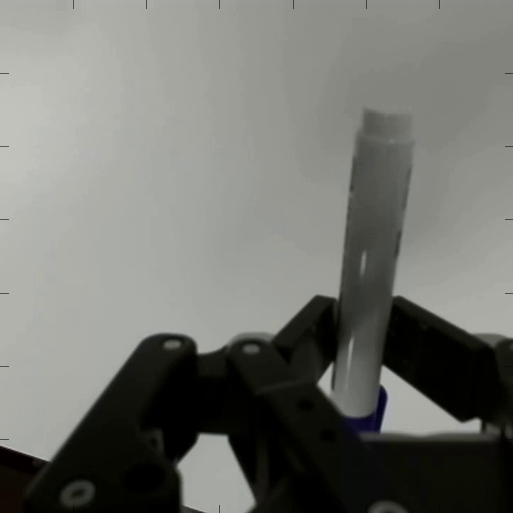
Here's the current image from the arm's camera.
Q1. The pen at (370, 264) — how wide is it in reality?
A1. Roughly 1.6 cm

